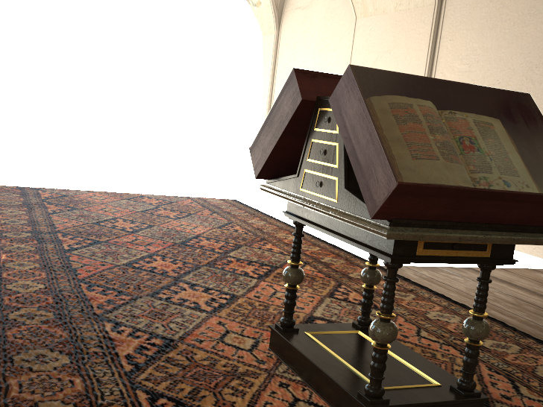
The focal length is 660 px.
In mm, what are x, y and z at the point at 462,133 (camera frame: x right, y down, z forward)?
(989, -365, 3442)

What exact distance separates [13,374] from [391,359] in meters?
2.32

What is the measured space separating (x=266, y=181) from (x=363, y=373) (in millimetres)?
1471

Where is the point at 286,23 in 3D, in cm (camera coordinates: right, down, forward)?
(45, -527, 1955)

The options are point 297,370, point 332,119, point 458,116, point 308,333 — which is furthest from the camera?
point 308,333

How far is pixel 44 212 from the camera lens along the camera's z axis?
9126 mm

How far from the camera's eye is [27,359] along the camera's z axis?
4.02m

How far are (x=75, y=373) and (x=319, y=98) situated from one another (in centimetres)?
218

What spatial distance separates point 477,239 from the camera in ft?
11.1

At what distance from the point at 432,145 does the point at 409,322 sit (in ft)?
9.44

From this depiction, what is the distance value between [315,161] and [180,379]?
155 cm

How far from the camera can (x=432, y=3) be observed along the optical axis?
13.0 m

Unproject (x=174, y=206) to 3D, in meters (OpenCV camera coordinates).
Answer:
(-1.62, 0.05, 11.08)

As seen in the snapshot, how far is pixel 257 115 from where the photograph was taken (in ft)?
68.9

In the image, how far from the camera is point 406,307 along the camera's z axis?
629 cm

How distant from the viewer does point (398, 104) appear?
11.1 feet

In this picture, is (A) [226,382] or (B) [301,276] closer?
(A) [226,382]

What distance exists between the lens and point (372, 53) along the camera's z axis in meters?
14.9

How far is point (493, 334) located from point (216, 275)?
2697mm

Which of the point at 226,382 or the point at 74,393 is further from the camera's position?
the point at 226,382

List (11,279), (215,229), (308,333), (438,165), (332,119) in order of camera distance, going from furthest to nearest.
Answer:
(215,229) → (11,279) → (308,333) → (332,119) → (438,165)

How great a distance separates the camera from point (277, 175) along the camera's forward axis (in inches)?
180

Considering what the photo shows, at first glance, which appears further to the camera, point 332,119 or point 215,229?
point 215,229
